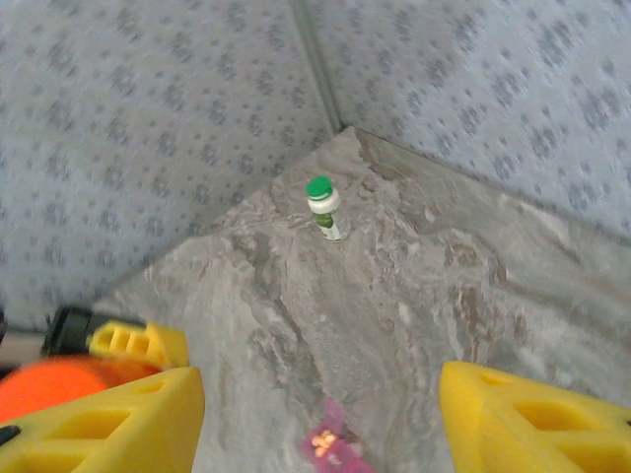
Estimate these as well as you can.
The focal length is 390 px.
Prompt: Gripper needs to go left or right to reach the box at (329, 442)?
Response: right

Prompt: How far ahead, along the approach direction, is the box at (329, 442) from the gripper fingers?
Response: 214 mm

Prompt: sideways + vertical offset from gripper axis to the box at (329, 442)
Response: 14 mm right; 311 mm down

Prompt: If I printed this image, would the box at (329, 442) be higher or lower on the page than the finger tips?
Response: lower

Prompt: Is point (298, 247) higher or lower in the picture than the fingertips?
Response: higher

